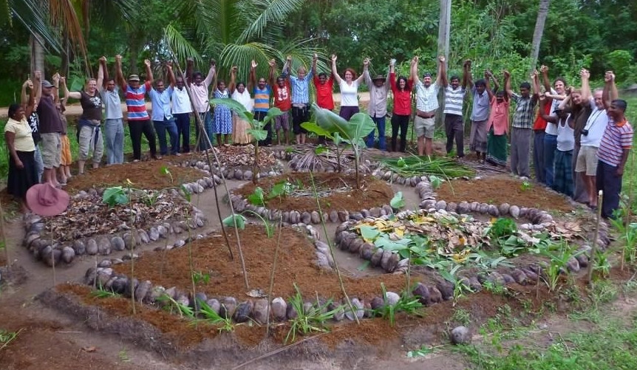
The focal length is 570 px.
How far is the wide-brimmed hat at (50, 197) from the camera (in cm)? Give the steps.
Edge pixels: (26, 199), (69, 199)
Actual span ≈ 36.4 cm
Apparent span = 69 - 26 = 43 px
Distance = focal length · actual span / apparent span = 570 · 36.4 / 43 = 482.5 cm
